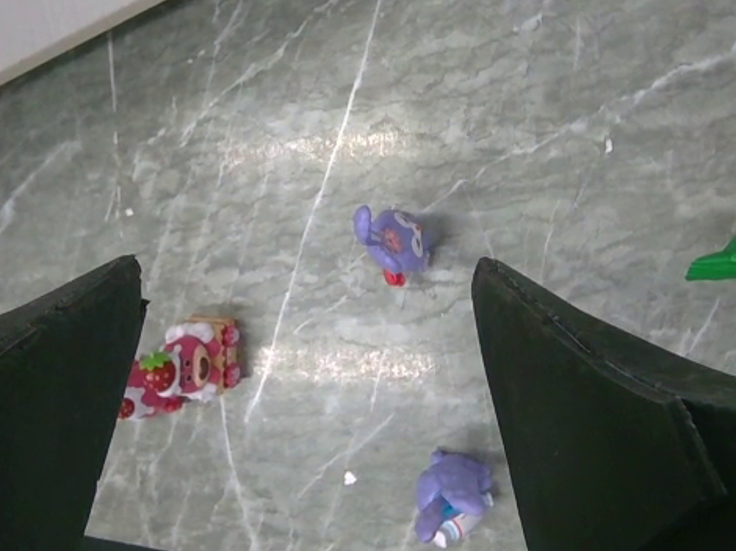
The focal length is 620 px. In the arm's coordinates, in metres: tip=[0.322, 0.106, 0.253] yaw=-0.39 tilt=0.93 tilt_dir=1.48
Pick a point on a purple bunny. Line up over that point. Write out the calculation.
Purple bunny: at (453, 486)
Where the gripper would land: (469, 227)
Offset right in the picture ≈ 0.001 m
Offset up in the picture ≈ -0.132 m
Picture right, in the arm's axes = (cos(yaw), sin(yaw)) = (cos(-0.39), sin(-0.39)) = (0.925, -0.380)
Picture up, in the arm's axes = (-sin(yaw), cos(yaw)) = (0.380, 0.925)
Move = offset right × picture right + offset up × picture up = 0.001 × (0.925, -0.380) + (-0.132) × (0.380, 0.925) = (-0.049, -0.122) m
Goal = tip + move = (0.322, 0.106) + (-0.049, -0.122) = (0.273, -0.016) m
Length of the move = √((-0.049)² + (-0.122)²) = 0.131 m
Already lined up (within 0.02 m)? 0.131 ≥ 0.02, so no
